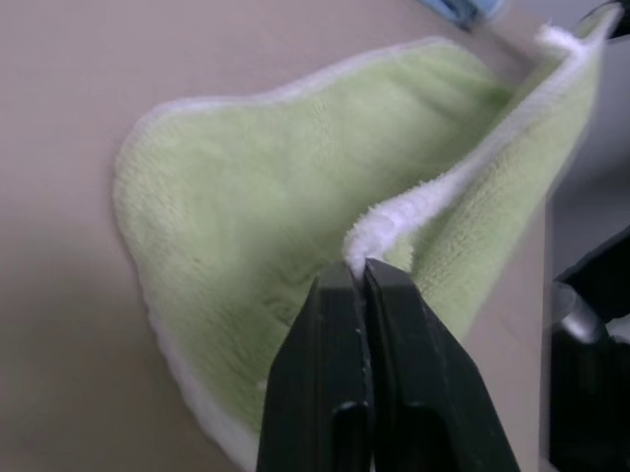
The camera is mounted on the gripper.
The camera depth at point column 0, row 316 is 12.3 centimetres.
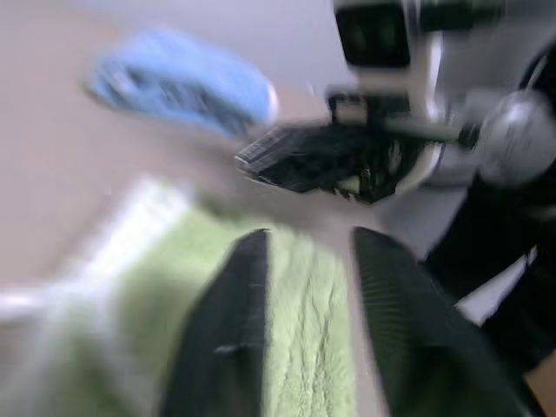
The camera depth at point column 321, row 129 is 17.5 centimetres.
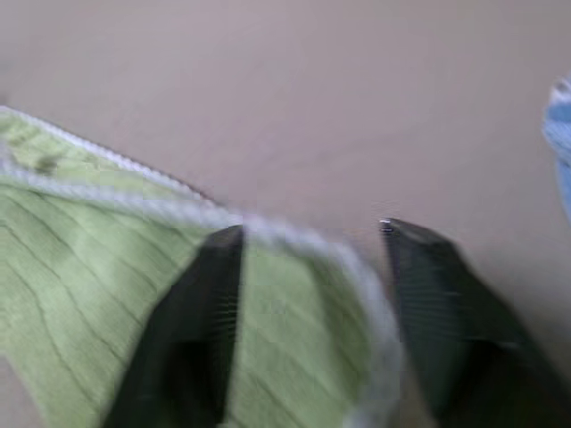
The camera depth at point column 139, row 275 is 14.6 centimetres.
